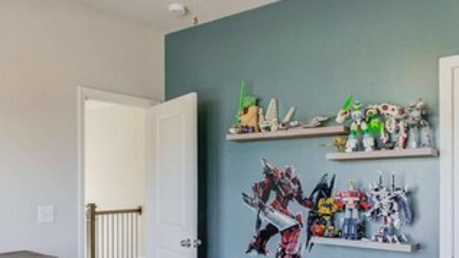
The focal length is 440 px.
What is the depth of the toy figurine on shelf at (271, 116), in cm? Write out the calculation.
Opposite edges: (271, 97), (274, 131)
True size ≈ 25.2 cm
Size in the image = √((274 − 271)² + (131 − 97)²) = 34 px
Distance = focal length × true size ÷ size in the image = 440 × 25.2 ÷ 34 = 326.1 cm
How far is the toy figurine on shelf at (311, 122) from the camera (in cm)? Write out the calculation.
Opposite edges: (296, 124), (332, 119)
True size ≈ 24.7 cm
Size in the image = √((332 − 296)² + (124 − 119)²) = 36 px
Distance = focal length × true size ÷ size in the image = 440 × 24.7 ÷ 36 = 301.9 cm
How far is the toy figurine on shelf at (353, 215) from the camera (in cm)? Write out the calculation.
Opposite edges: (351, 183), (357, 240)
True size ≈ 36.6 cm
Size in the image = √((357 − 351)² + (240 − 183)²) = 57 px
Distance = focal length × true size ÷ size in the image = 440 × 36.6 ÷ 57 = 282.5 cm
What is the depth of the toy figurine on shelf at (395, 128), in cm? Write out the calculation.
Opposite edges: (392, 103), (395, 149)
True size ≈ 27.5 cm
Size in the image = √((395 − 392)² + (149 − 103)²) = 46 px
Distance = focal length × true size ÷ size in the image = 440 × 27.5 ÷ 46 = 263.0 cm
